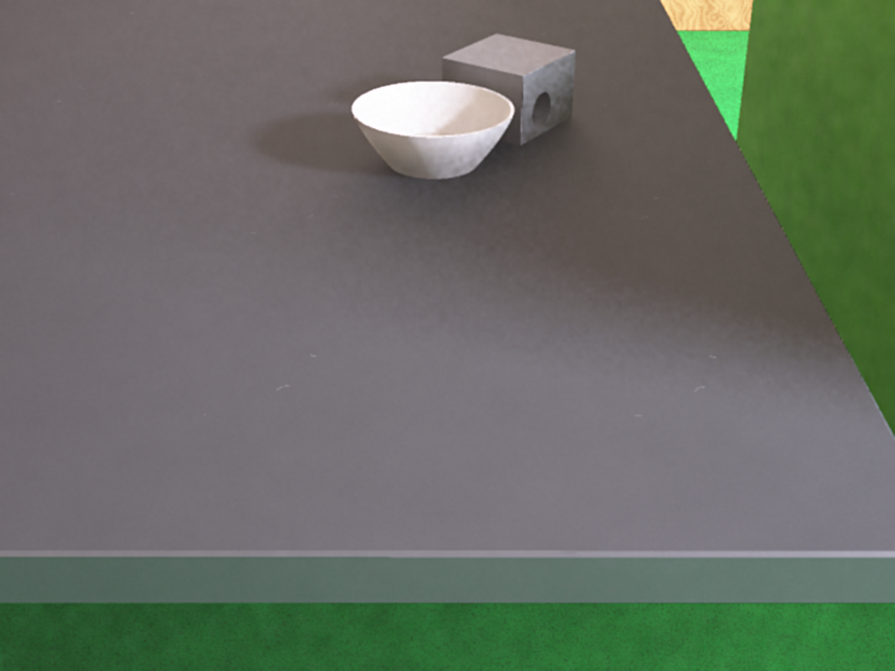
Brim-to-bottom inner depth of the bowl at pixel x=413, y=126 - 3.2cm
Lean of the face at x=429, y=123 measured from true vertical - 35°
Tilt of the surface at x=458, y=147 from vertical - 28°
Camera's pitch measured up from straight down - 61°
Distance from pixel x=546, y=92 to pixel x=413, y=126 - 10.5cm
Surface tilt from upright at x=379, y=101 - 25°
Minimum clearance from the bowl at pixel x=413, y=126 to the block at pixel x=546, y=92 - 0.7cm
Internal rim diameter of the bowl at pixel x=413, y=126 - 11.2cm
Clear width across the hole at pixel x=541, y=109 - 2.7cm
